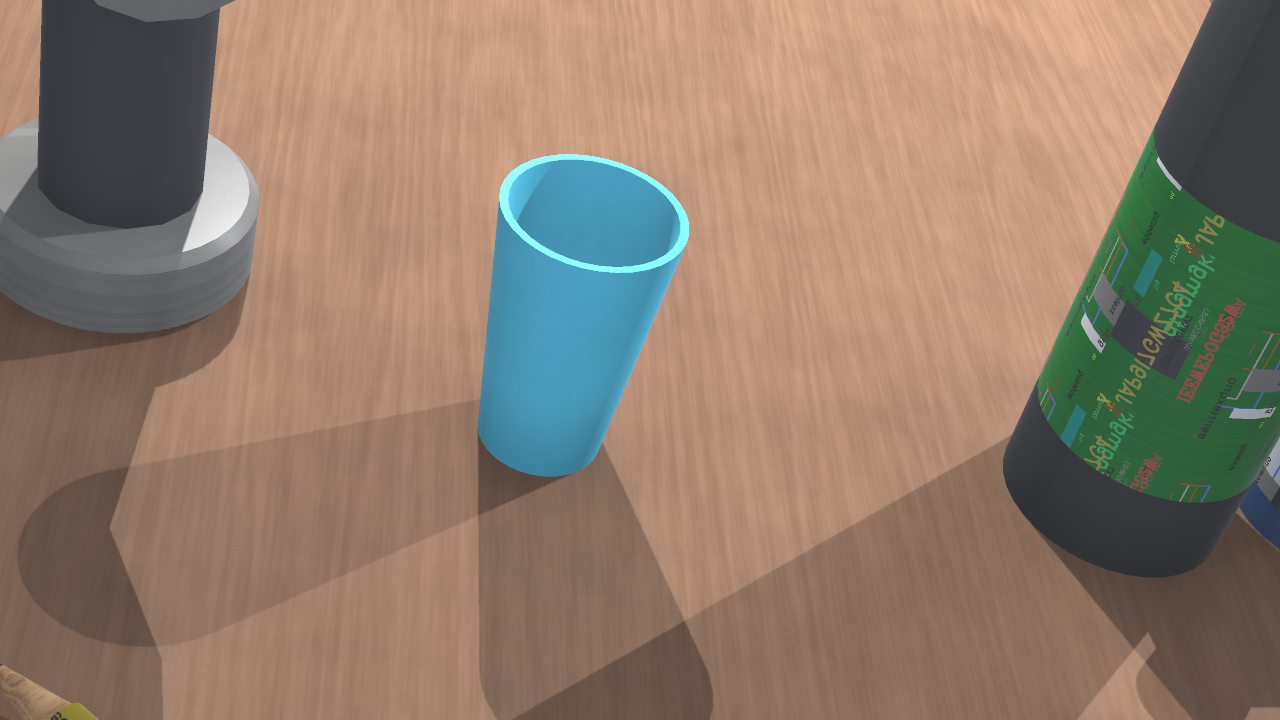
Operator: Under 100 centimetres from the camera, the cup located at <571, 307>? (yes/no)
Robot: Yes
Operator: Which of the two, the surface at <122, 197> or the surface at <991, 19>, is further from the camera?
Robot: The surface at <991, 19>
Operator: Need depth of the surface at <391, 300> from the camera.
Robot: 75.8 centimetres
